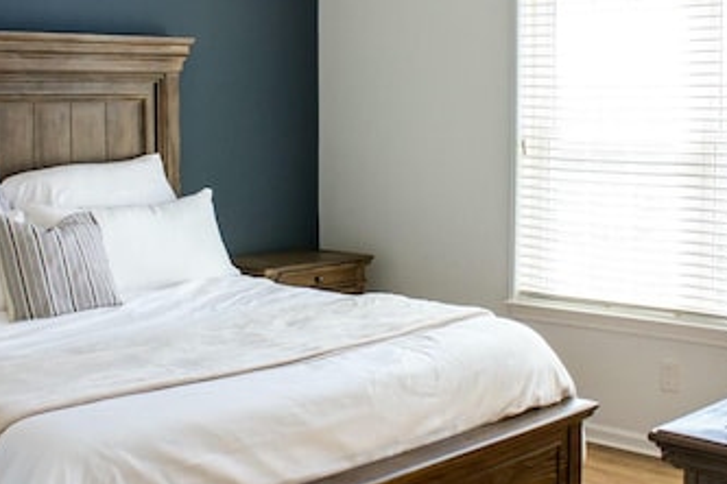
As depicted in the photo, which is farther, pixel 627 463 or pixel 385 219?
pixel 385 219

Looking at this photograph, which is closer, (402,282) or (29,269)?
(29,269)

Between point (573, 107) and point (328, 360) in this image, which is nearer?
point (328, 360)

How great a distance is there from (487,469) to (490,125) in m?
1.97

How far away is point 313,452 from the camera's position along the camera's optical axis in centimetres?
290

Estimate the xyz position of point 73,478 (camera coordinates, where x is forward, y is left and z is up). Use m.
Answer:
(2.42, 0.61, -0.49)

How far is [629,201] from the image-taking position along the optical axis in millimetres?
4588

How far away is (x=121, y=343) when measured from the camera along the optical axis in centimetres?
335

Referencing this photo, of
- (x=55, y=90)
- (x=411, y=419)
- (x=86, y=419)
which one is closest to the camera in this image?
(x=86, y=419)

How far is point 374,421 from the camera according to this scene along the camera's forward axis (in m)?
3.06

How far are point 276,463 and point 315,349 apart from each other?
52 centimetres

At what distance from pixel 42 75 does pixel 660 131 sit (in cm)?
238

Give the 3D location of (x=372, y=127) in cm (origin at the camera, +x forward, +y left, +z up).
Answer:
(539, -4, 53)

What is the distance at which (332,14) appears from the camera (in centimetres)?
551

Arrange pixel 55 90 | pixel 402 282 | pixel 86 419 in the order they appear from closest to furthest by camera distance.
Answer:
pixel 86 419
pixel 55 90
pixel 402 282

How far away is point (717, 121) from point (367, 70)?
1.69m

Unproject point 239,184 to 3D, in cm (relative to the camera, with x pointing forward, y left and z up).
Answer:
(530, 57, 27)

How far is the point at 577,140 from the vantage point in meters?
4.71

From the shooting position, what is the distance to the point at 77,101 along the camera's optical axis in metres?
4.54

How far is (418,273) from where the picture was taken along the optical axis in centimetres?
531

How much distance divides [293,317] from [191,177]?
1540 millimetres

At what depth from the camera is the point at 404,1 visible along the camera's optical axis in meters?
5.17

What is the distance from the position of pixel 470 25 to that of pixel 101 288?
205cm
